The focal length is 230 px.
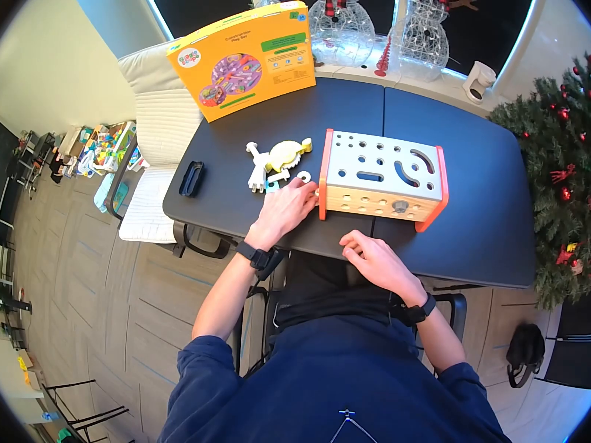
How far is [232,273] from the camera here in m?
0.38

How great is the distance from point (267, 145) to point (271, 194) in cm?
22.2

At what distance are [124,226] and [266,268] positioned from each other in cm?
98.9

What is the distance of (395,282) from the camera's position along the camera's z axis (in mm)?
353

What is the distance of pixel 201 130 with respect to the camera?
68.6 cm

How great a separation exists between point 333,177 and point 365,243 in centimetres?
13.2

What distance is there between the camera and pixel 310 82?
65.0cm

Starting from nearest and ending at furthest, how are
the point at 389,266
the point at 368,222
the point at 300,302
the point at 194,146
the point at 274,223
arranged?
the point at 389,266 < the point at 274,223 < the point at 368,222 < the point at 300,302 < the point at 194,146

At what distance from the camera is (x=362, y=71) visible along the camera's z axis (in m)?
1.13

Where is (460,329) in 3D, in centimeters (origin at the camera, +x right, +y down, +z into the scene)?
(39.3, 26.2, 38.9)

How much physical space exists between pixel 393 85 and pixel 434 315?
4.324 feet

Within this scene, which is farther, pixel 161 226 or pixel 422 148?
pixel 161 226

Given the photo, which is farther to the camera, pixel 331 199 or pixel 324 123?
pixel 324 123

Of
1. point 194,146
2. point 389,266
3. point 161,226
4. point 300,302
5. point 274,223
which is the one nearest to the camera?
point 389,266

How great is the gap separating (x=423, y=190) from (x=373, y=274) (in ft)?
0.59

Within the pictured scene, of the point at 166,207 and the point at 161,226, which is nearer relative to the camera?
the point at 166,207

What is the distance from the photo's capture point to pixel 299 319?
0.54m

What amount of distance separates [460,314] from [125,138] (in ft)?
7.56

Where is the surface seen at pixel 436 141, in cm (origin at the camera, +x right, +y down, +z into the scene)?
(43.1, -24.5, 56.6)

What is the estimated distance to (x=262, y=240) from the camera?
406 millimetres

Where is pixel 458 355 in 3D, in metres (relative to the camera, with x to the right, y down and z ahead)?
(0.300, 0.252, 0.284)

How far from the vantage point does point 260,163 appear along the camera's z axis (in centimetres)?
56.1

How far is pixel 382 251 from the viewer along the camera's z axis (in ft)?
1.24
